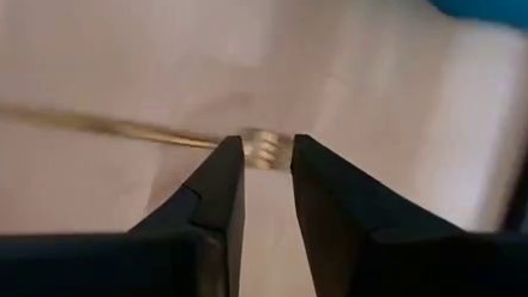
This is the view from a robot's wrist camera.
Input: How far left/right must the TCP travel to sit in line with the gold fork at 109,126? (in cm)
Output: left by 7.6
Input: What is the depth gap between the gripper fingertips and the gold fork at 109,126, along the approach direction only? (in cm) Leave out the unit.
Output: 10.5
